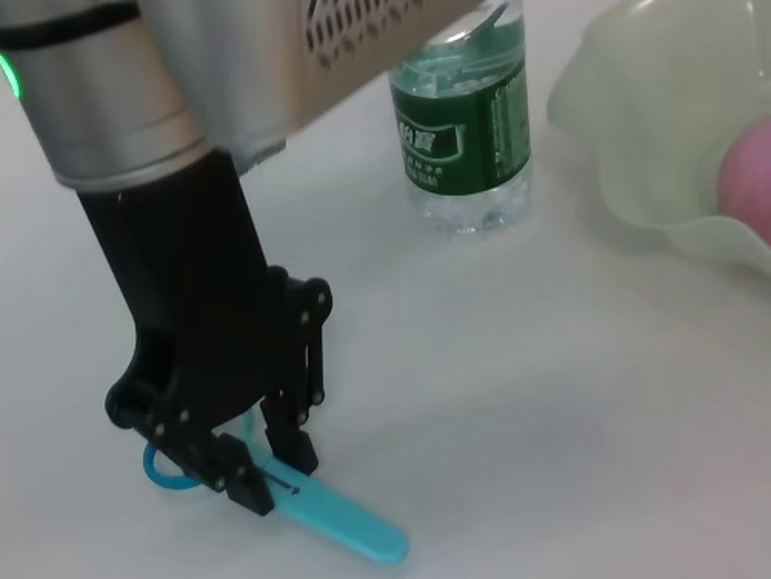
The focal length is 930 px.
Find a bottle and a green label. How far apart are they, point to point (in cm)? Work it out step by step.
Bottle: at (460, 90), depth ≈ 38.7 cm
Green label: at (465, 143), depth ≈ 40.5 cm
Offset in the image plane ≈ 1.9 cm
Depth offset = 40.5 - 38.7 = 1.8 cm
Straight-line distance = sqrt(offset in the image plane^2 + depth offset^2) = sqrt(1.9^2 + 1.8^2) = 2.6 cm
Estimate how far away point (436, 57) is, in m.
0.380
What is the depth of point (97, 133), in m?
0.241
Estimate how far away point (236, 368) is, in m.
0.299
